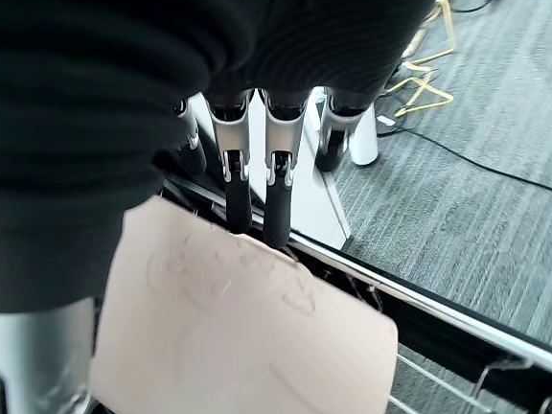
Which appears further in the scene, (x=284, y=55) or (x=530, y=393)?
(x=530, y=393)

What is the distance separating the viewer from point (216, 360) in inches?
3.96

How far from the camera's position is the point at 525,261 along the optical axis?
559 mm

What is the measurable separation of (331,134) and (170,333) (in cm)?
10.3

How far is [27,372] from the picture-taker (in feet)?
0.212

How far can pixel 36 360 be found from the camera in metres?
0.064

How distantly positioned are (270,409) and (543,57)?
3.080ft

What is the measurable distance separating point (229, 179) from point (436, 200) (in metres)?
0.609

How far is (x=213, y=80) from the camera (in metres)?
0.077

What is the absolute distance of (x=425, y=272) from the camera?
591 millimetres

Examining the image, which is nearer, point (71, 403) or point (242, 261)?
point (71, 403)

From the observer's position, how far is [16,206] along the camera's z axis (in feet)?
0.146

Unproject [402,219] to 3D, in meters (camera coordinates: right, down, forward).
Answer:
(0.261, 0.028, 0.649)

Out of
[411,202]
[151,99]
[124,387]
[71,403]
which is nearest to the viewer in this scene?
[151,99]

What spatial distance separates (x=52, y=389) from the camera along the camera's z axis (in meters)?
0.070

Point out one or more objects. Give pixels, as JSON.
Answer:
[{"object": "flat tan square plate", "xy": [251, 346]}]

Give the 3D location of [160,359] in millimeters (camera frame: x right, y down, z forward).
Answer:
(-39, 52, 99)

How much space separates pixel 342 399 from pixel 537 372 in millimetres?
92
